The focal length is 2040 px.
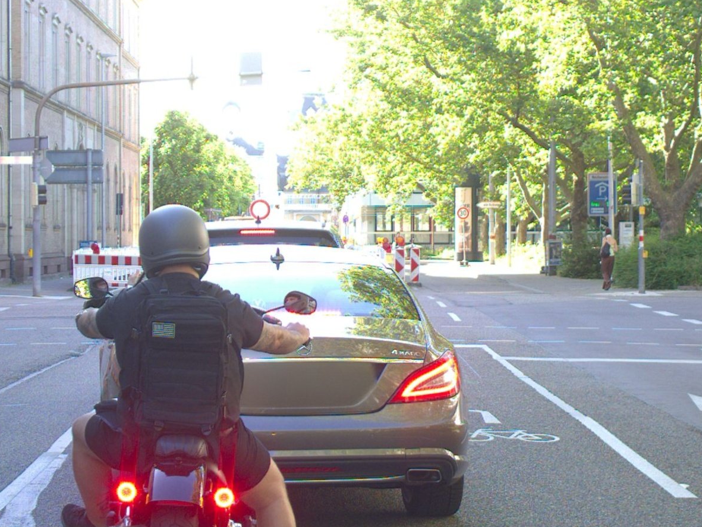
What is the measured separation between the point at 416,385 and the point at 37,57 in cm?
5218

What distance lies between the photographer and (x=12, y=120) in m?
57.8

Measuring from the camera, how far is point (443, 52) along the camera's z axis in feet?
248

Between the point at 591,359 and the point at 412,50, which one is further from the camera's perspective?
the point at 412,50

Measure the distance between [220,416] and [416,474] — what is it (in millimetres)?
2804

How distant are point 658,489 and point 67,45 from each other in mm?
56906

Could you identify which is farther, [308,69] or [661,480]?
[308,69]

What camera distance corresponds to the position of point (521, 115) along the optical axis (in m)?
75.7

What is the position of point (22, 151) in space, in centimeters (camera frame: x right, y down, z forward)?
(-964, -324, 5977)

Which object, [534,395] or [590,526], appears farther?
[534,395]

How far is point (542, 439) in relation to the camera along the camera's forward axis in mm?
15060

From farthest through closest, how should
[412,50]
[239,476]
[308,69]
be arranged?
1. [412,50]
2. [308,69]
3. [239,476]

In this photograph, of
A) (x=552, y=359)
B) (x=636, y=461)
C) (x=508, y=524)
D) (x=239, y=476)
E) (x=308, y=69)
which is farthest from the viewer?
(x=308, y=69)

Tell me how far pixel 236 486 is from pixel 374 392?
2.63 m

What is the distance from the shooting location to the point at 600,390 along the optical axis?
20019 millimetres

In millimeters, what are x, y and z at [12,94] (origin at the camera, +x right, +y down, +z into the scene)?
(-9616, -4750, 57690)

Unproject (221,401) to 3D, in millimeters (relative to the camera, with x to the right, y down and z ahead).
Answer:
(-453, 477, 7116)

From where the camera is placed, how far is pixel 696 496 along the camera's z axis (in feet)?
39.1

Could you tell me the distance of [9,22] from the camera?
57079 millimetres

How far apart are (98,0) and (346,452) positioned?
2636 inches

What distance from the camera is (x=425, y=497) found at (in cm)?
1083

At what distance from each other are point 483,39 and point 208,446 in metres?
64.3

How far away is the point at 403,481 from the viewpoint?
9.72 m
